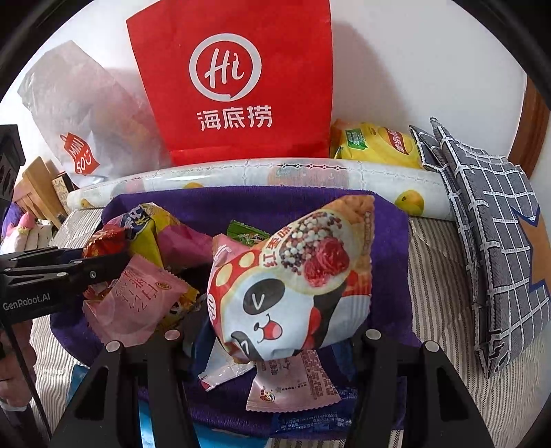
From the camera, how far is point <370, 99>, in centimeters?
Roughly 25.8 centimeters from the viewpoint.
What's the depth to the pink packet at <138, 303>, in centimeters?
Depth: 10.8 centimeters.
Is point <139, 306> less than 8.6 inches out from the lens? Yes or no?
Yes.
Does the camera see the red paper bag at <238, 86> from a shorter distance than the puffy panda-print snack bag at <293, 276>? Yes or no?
No.
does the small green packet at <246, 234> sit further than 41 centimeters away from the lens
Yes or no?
No.
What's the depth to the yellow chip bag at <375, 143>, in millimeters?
Its depth is about 240 millimeters.
